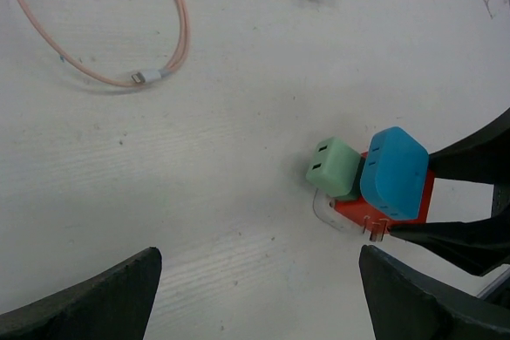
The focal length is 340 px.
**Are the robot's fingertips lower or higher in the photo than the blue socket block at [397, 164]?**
Lower

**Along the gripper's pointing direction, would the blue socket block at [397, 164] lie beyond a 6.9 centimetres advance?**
Yes

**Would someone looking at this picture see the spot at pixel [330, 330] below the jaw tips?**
Yes

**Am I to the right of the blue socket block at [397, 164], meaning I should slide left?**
No

